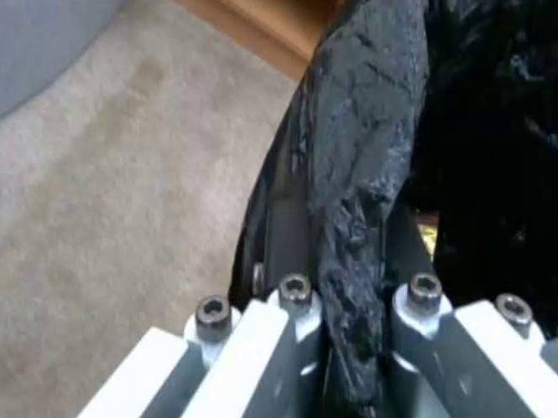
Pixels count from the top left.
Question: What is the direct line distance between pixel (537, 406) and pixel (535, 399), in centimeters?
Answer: ~0.1 cm

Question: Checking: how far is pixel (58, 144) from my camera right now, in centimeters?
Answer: ~59.2 cm

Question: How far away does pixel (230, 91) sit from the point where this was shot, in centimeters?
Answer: ~83.5 cm

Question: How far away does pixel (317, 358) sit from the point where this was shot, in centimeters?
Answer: ~9.2 cm

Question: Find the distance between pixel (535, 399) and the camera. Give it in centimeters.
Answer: ~6.1 cm

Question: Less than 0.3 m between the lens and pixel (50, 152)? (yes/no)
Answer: no

